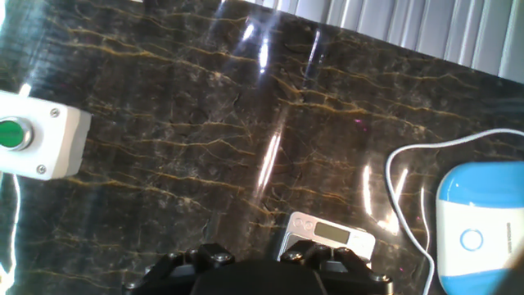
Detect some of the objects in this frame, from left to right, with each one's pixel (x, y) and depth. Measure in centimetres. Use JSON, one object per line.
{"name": "white box with green button", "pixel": [41, 139], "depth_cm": 32.7}
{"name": "silver digital scale", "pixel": [300, 226], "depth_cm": 42.0}
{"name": "blue and white device", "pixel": [480, 206], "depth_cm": 43.2}

